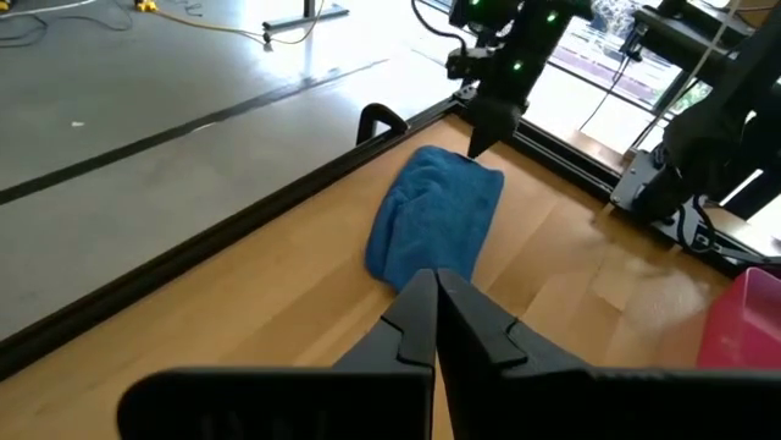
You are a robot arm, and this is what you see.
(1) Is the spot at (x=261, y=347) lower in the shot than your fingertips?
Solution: Yep.
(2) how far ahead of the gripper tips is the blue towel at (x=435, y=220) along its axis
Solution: About 14.9 in along the axis.
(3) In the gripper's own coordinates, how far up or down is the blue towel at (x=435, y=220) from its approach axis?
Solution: It's 4.4 in down.
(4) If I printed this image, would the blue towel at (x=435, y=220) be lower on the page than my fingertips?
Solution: Nope.
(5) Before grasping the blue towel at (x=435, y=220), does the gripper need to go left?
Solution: nope
